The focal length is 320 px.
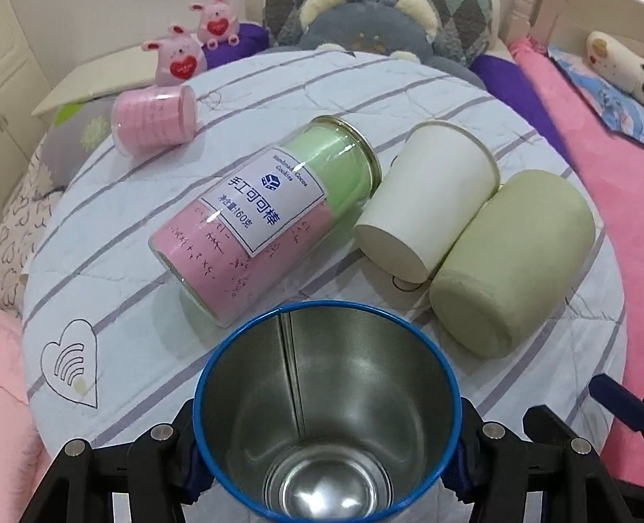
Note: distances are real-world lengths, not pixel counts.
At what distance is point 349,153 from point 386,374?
123 millimetres

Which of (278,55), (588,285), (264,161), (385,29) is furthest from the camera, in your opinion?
(385,29)

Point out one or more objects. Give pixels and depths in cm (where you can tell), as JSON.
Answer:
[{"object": "round quilt", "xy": [125, 277], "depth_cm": 20.1}, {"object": "blue cup", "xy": [327, 422]}]

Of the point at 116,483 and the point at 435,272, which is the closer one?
the point at 116,483

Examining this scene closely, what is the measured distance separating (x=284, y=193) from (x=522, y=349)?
0.570 feet

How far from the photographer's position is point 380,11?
2.020ft

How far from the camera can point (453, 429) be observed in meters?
0.074

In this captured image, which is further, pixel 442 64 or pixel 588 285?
pixel 442 64

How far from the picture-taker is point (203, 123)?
0.919 feet

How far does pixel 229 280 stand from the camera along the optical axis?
0.483ft

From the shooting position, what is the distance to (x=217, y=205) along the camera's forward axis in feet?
0.491

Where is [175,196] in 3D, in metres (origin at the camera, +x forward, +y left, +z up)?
(0.236, 0.118, 0.054)

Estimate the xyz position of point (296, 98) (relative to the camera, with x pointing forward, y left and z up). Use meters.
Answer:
(0.295, 0.026, 0.166)

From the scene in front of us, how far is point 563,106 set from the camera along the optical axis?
58.6 cm

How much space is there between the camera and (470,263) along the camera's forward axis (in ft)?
0.473

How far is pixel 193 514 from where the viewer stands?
0.419 ft

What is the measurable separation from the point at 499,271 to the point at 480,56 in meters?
0.890

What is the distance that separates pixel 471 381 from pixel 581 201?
0.129 meters
